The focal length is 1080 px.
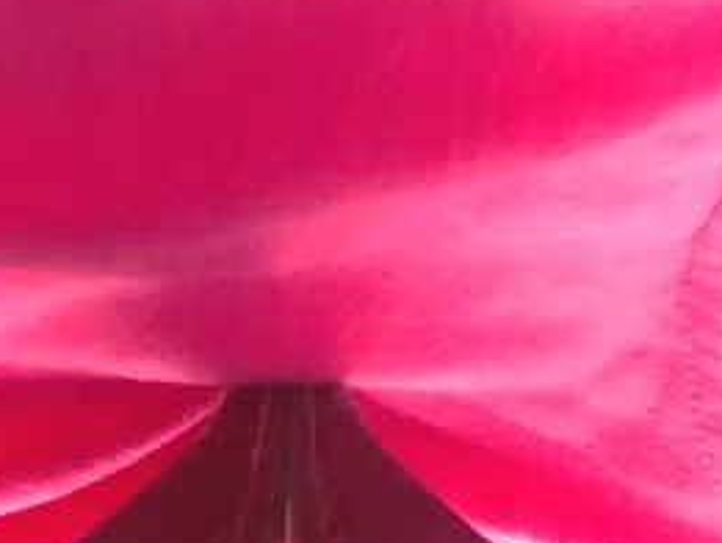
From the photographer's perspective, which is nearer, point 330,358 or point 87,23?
point 87,23

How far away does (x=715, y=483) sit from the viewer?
0.139 metres

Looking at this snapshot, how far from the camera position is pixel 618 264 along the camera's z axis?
108 millimetres

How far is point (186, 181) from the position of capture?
0.086m

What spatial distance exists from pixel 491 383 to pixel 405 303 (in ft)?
0.074

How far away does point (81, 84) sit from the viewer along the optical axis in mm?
77

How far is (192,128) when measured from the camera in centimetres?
8.1

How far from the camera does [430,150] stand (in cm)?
8.4

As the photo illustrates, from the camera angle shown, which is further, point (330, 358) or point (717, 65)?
point (330, 358)

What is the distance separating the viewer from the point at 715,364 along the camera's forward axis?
12.0 centimetres

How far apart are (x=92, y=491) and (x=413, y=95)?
3.02 inches

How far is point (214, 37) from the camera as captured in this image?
7.4 centimetres

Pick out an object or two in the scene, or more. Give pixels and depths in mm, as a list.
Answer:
- pink cloth [294,62]: 76 mm

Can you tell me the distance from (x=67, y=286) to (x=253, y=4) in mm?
43

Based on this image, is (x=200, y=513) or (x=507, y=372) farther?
(x=507, y=372)

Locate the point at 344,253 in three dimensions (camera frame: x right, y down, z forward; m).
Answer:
(-0.002, -0.002, 0.103)

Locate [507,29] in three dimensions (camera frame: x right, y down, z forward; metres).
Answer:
(0.010, -0.017, 0.074)
